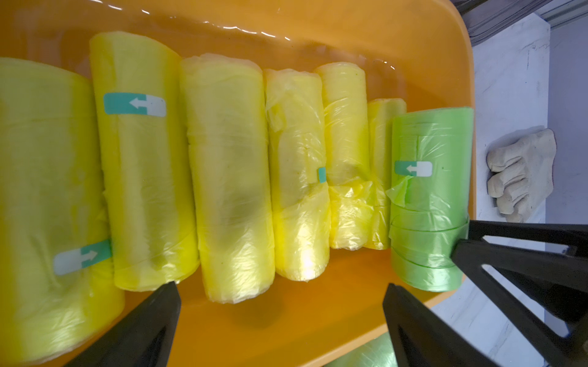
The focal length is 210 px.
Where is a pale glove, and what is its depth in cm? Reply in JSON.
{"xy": [521, 174], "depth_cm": 35.8}
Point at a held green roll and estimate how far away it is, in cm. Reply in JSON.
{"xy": [429, 196], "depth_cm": 14.9}
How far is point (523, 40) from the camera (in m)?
0.388
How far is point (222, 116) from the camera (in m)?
0.113
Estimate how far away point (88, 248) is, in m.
0.105
